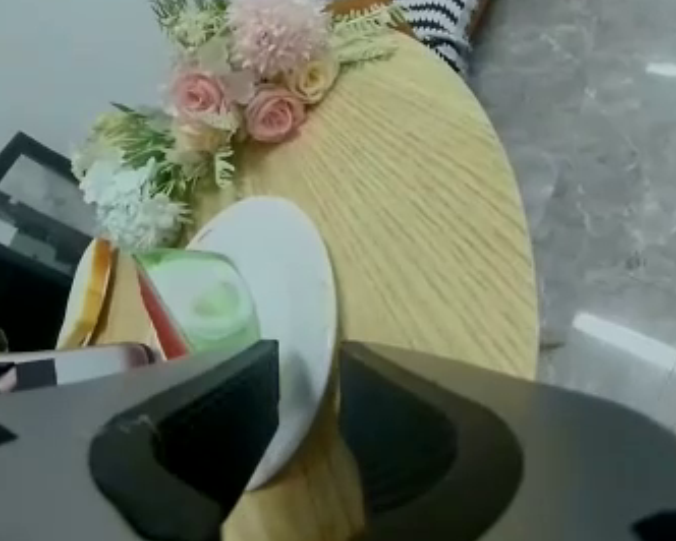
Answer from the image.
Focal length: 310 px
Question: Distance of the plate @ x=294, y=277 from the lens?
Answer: The plate @ x=294, y=277 sits about 0.144 m away.

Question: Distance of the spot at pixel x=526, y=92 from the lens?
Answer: The spot at pixel x=526, y=92 sits about 0.760 m away.

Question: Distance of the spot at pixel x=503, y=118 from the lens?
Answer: The spot at pixel x=503, y=118 sits about 0.795 m away.

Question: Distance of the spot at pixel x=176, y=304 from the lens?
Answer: The spot at pixel x=176, y=304 sits about 0.126 m away.

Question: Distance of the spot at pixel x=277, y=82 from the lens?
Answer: The spot at pixel x=277, y=82 sits about 0.163 m away.

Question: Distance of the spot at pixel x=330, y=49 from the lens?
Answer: The spot at pixel x=330, y=49 sits about 0.159 m away.

